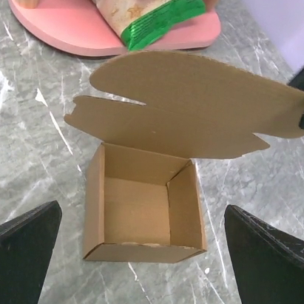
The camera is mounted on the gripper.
- how much further does the gripper need to advance to be level with the box at (138, 211)
Answer in centimeters. Reply in plain English.
- Looks like 10.6 cm.
- the depth at the lid at (197, 109) (centimeters)? Reply in plain English.
- It's about 20.8 cm away.
- What lateral correction lines the TCP up with the box at (138, 211) (centimeters)? Reply in plain English.
- Probably 1.2 cm left.
- How far is the green packet at (153, 19) beyond where the jaws currently end, along the gripper axis (centimeters)? Reply in plain English.
- 35.4 cm in the pointing direction.
